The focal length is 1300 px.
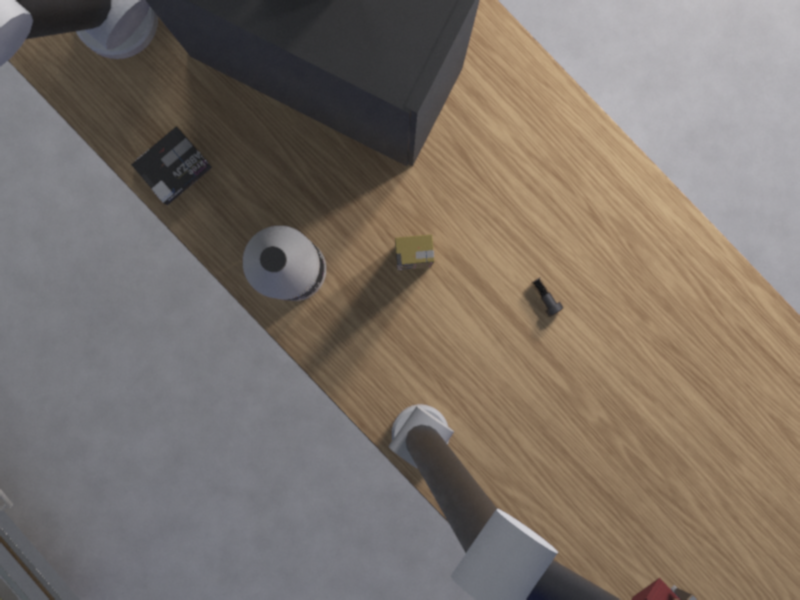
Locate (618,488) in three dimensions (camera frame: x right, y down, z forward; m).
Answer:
(0.302, 0.261, 1.801)

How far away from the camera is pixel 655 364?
5.916ft

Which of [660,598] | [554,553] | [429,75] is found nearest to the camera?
[554,553]

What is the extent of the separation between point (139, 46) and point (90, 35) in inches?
2.64

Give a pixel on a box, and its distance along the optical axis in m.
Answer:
(171,166), 1.779 m

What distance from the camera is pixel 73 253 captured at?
2754mm

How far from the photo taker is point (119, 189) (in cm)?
275.6

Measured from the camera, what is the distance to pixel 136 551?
2.746 metres

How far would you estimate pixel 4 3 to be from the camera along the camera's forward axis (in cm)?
139.3

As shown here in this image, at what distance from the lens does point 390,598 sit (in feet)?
9.005

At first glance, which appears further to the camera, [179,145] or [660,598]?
[179,145]

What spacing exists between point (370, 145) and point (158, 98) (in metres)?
0.305

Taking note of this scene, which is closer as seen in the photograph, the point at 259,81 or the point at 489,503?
the point at 489,503

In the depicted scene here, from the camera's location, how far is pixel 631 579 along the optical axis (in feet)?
5.902

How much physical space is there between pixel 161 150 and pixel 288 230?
0.312 metres

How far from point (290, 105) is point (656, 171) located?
1.688ft

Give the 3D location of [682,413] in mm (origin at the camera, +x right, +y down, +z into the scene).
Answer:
(391, 157, 1802)

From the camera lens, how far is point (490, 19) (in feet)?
5.938
